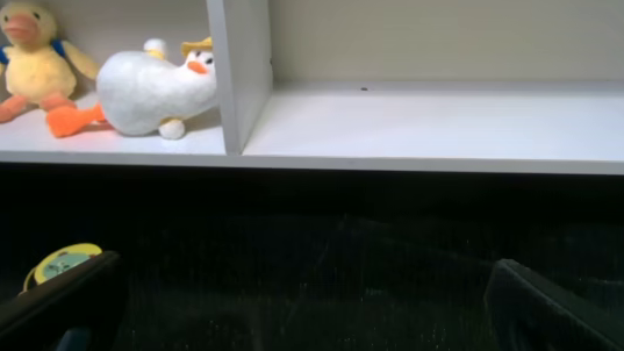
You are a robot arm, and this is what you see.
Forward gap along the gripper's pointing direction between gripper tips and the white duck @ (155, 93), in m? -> The forward offset of the white duck @ (155, 93) from the gripper's fingertips along the approach axis is 0.240 meters.
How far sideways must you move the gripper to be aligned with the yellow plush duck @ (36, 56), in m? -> The horizontal offset in the image from the tool tip to the yellow plush duck @ (36, 56) is 0.294 meters to the left.
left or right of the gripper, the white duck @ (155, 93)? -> Relative to the end effector, the white duck @ (155, 93) falls on the left.
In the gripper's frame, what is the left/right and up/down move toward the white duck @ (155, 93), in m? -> Aligning the claw with the white duck @ (155, 93) in the gripper frame takes 0.138 meters to the left and 0.044 meters down.
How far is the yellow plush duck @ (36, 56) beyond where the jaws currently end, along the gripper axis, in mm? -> Looking down the gripper's axis, the fingertips are behind the yellow plush duck @ (36, 56) by 320 millimeters.
